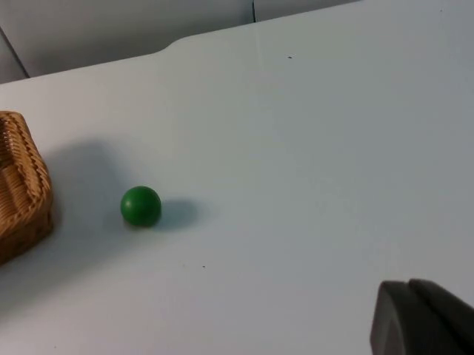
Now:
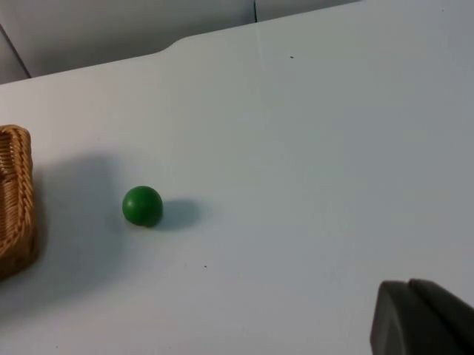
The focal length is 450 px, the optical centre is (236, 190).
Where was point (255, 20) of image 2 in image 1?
[254, 20]
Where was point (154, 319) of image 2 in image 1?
[152, 320]
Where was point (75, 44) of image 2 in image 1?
[74, 44]
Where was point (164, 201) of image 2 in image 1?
[163, 201]
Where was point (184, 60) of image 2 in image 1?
[183, 60]
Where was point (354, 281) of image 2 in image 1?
[352, 281]
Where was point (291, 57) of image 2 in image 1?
[289, 57]
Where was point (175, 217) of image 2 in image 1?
[174, 217]
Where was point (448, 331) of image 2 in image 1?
on the gripper
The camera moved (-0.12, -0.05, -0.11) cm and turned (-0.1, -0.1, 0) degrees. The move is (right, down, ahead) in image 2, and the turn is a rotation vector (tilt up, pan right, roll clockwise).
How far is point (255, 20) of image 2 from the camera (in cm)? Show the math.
Match in image 1: (254, 20)
Lens distortion: small
With the camera's turn undone = (254, 20) rotated by (0.1, 0.1, 0) degrees = (255, 19)
Parallax in y = 19 - 20 = -1 px, too small to triangulate
Estimated depth ≈ 77.0 cm
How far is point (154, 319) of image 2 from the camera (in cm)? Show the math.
Match in image 1: (152, 320)
Lens distortion: small
With the camera's turn undone = (152, 320) rotated by (0.1, 0.1, 0) degrees = (153, 319)
Parallax in x = 153 - 154 = -1 px, too small to triangulate
Estimated depth ≈ 42.3 cm
